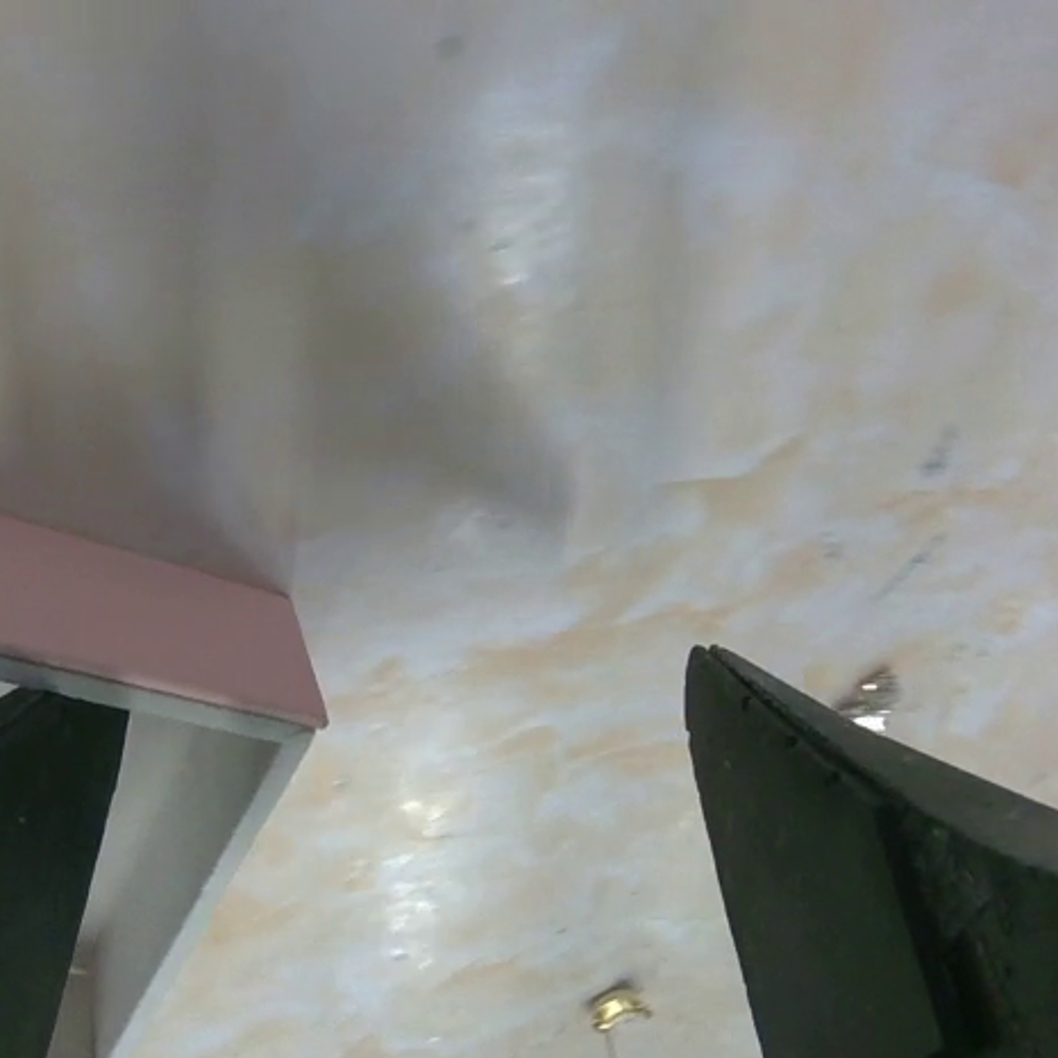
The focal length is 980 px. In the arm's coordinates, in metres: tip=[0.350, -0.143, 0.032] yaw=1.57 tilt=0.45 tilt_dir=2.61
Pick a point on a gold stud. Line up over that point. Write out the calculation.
Gold stud: pixel (614, 1004)
Where the gripper would land: (376, 611)
Error right in the image: about 0.061 m
Error up in the image: about -0.127 m
Image right, in the arm's axes = (cos(yaw), sin(yaw)) = (cos(1.57), sin(1.57)) = (0.001, 1.000)
Image up, in the arm's axes = (-sin(yaw), cos(yaw)) = (-1.000, 0.001)
Move = error right * image right + error up * image up = 0.061 * (0.001, 1.000) + (-0.127) * (-1.000, 0.001) = (0.127, 0.061) m
Goal = tip + move = (0.350, -0.143) + (0.127, 0.061) = (0.477, -0.082) m
Length of the move = sqrt(0.127^2 + 0.061^2) = 0.141 m
Already lined up (within 0.02 m)? 0.141 >= 0.02, so no
